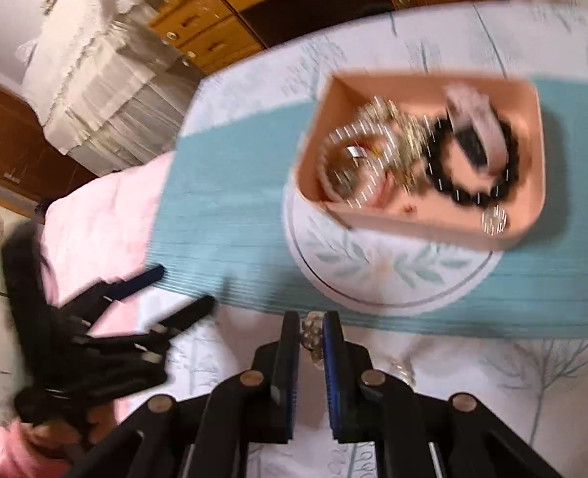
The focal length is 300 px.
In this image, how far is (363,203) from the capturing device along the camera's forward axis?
0.23 metres

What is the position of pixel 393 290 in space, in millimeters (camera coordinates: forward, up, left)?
(206, -37, -72)

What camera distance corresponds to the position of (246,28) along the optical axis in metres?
0.86

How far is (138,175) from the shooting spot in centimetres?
75.6

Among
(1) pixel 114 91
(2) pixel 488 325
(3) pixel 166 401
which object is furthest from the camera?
(1) pixel 114 91

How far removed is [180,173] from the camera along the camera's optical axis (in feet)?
1.31

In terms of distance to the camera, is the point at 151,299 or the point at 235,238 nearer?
the point at 235,238

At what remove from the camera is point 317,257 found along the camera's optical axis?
0.810 ft

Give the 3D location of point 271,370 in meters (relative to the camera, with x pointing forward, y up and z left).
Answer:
(0.087, -0.041, 0.007)

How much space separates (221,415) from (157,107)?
4.769 feet

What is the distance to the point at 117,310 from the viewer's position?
626 mm

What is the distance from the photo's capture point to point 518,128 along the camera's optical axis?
0.18m

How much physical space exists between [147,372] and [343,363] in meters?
0.12

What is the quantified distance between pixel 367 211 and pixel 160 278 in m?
0.20

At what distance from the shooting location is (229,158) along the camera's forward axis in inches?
13.73

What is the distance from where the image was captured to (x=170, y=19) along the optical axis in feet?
2.66

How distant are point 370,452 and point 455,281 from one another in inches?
5.52

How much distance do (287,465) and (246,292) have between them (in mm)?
164

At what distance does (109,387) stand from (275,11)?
1246mm

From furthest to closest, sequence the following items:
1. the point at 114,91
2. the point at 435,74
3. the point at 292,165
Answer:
the point at 114,91 → the point at 292,165 → the point at 435,74

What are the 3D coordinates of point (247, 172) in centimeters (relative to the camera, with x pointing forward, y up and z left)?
(32.3, 7.3, 5.1)

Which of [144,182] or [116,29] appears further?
[116,29]
